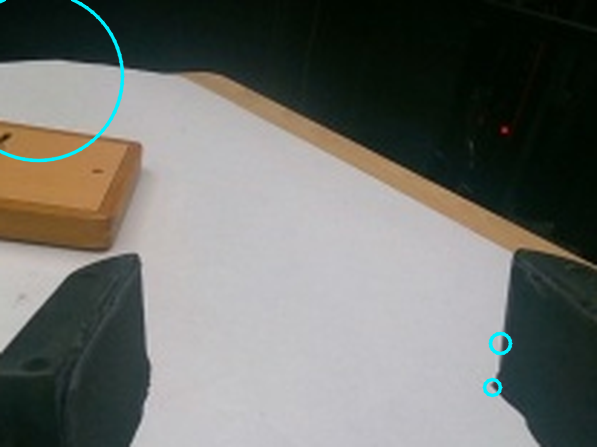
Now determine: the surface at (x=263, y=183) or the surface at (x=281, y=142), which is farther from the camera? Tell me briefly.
The surface at (x=281, y=142) is further away.
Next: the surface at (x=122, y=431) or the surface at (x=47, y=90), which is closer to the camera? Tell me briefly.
Looks like the surface at (x=122, y=431).
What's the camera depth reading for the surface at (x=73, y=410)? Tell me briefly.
Looks like 6.7 centimeters.
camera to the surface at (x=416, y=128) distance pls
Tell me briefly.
The surface at (x=416, y=128) sits about 167.7 centimeters away.
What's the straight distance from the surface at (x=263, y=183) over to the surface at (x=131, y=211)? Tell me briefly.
My estimate is 11.0 centimeters.
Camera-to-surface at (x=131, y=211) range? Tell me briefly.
The camera is 38.4 centimeters from the surface at (x=131, y=211).
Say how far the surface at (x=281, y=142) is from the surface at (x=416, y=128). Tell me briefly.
The distance is about 119.8 centimeters.
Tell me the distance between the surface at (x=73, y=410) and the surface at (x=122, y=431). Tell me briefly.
2.1 centimeters or so.
